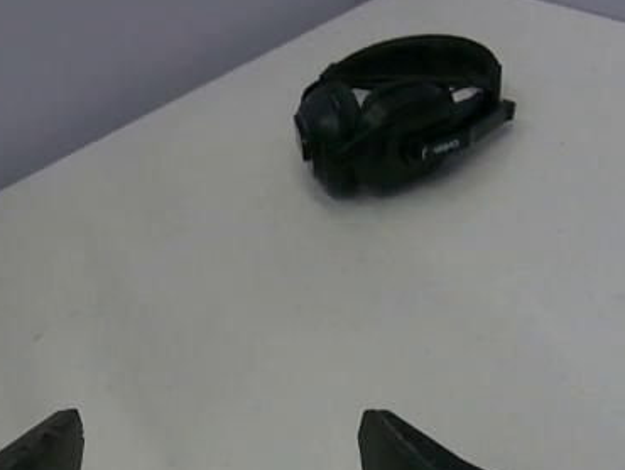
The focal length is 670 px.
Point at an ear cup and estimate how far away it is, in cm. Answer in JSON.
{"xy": [326, 119], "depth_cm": 49.1}
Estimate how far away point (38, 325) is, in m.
0.527
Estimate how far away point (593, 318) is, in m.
0.382
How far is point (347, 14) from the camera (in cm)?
76.6
